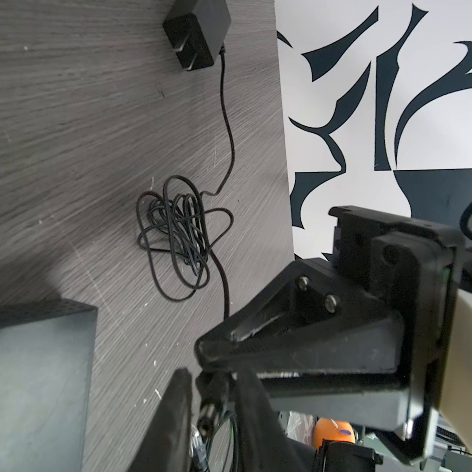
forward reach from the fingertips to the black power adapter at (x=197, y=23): 159 mm.
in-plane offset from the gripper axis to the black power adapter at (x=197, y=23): Left 6 mm, then up 107 mm.
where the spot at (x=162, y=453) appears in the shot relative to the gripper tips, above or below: Below.
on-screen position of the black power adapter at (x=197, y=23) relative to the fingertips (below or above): Above.
